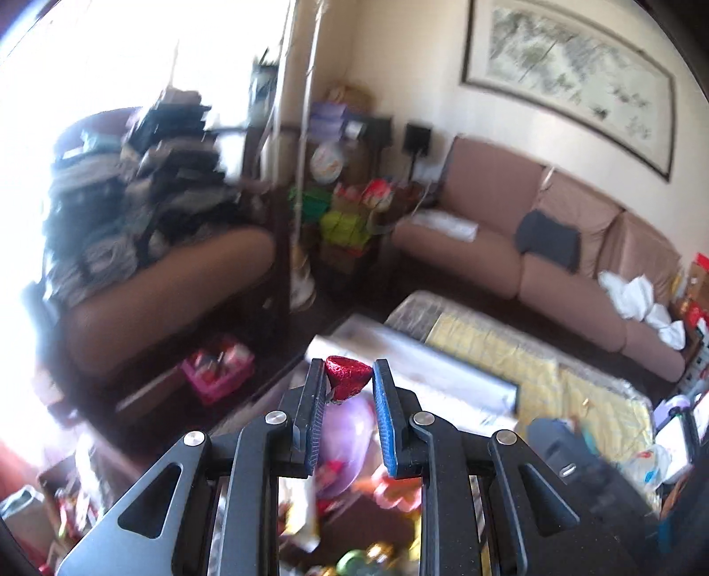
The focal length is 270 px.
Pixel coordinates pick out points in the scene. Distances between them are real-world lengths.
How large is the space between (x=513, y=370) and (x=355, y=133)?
164.1 cm

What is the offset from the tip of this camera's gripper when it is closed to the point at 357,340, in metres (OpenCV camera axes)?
(0.014, 0.036, 0.283)

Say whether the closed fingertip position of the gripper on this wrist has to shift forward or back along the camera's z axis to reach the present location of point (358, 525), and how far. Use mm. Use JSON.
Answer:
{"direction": "forward", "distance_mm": 39}

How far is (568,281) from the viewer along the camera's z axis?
972mm

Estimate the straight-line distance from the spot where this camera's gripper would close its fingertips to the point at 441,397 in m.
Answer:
0.178

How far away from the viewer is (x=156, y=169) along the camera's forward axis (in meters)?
0.620

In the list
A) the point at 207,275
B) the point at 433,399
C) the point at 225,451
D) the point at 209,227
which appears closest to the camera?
the point at 225,451

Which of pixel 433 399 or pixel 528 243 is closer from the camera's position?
pixel 433 399

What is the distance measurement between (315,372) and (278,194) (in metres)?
0.813

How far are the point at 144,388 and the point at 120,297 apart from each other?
0.333 m

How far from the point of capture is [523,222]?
4.047ft

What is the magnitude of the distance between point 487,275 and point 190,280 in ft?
3.529

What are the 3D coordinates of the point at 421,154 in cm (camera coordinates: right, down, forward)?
(47.4, -90.9, 158.0)

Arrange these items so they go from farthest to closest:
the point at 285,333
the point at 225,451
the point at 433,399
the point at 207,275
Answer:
the point at 285,333 → the point at 207,275 → the point at 433,399 → the point at 225,451

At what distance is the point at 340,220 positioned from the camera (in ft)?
4.562

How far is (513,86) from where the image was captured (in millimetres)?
1138

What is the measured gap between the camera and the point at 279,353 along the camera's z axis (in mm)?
1019

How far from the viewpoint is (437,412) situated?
0.843 feet

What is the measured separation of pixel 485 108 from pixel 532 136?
0.364 meters

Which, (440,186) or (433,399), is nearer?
(433,399)

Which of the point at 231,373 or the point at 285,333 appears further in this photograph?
the point at 285,333

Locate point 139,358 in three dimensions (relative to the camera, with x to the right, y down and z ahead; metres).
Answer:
(-0.522, 0.161, 0.522)

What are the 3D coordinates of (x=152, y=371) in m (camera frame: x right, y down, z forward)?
(-0.530, 0.211, 0.579)

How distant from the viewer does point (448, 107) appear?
1.437m

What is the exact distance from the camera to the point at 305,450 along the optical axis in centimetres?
7.0

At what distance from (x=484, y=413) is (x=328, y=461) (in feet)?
0.560

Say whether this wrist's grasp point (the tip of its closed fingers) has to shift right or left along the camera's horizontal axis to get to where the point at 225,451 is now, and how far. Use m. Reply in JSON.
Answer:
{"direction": "left", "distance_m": 0.038}
